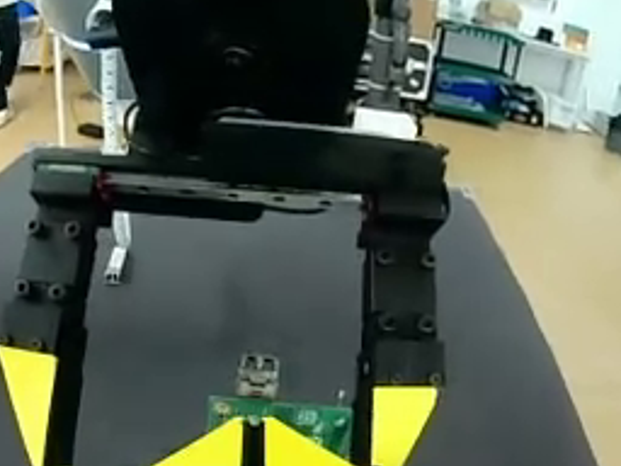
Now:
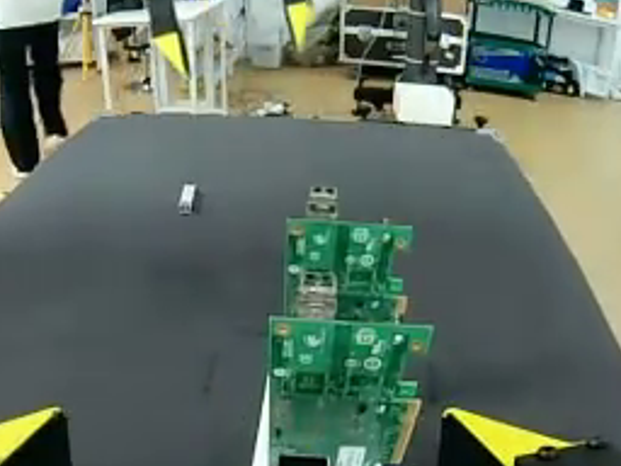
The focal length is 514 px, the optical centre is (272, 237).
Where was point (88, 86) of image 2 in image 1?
[44, 91]
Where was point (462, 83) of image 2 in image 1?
[424, 109]
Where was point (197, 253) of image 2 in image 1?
[121, 340]
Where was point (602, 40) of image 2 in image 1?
[569, 71]
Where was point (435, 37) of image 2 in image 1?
[400, 63]
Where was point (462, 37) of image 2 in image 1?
[427, 63]
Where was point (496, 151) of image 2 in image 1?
[465, 211]
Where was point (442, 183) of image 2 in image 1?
hidden
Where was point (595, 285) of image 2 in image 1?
[553, 327]
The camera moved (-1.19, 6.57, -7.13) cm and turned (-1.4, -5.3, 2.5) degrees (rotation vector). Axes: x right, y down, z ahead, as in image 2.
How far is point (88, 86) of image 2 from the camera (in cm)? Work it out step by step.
In image 1: (44, 91)
Lens distortion: too large to triangulate
Depth ≈ 380.9 cm
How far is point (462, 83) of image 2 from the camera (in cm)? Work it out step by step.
In image 1: (424, 109)
Lens distortion: too large to triangulate
Depth ≈ 353.0 cm
